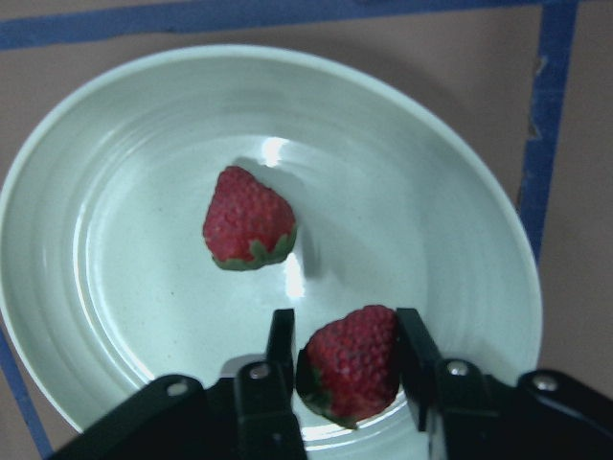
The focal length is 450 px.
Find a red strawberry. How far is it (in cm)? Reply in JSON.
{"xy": [348, 373], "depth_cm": 13.6}
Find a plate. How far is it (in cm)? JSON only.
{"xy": [118, 301], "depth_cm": 18.5}
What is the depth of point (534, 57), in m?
0.135
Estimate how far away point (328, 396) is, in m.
0.138
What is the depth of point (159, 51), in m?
0.150
